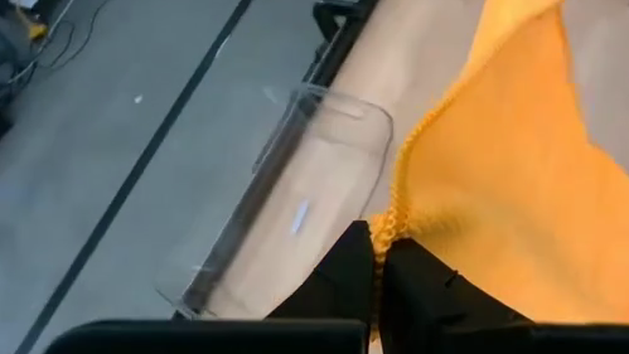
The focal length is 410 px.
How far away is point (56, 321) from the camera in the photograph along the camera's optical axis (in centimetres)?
166.8

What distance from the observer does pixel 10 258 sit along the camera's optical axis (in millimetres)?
1914

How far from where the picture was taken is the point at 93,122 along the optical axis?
2.056m

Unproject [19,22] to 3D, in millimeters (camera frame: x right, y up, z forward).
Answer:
(-1788, 943, 2545)

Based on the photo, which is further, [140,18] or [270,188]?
[140,18]

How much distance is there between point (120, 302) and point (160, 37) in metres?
1.310

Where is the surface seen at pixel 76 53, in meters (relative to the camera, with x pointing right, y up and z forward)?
(-1.341, 0.698, 2.353)

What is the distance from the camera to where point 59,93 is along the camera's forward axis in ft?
7.413

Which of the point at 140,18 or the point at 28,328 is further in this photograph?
the point at 140,18

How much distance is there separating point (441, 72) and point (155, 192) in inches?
58.60

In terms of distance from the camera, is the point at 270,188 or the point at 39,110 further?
the point at 39,110

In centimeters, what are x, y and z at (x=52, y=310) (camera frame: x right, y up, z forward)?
(-105.8, -54.0, 169.9)

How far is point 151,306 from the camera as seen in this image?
1.520m

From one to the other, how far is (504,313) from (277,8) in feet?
6.535

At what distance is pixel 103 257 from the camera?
169.9 centimetres

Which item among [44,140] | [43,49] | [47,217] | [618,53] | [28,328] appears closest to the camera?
[618,53]

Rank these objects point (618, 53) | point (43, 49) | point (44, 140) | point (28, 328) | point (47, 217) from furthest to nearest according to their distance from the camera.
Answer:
point (43, 49)
point (44, 140)
point (47, 217)
point (28, 328)
point (618, 53)

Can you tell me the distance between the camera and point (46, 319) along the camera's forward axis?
1694 mm

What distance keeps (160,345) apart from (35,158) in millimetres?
2517

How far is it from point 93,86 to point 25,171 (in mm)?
543

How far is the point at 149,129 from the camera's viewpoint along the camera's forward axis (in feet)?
6.203

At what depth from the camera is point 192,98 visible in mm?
1856

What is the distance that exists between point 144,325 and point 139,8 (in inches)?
103.26
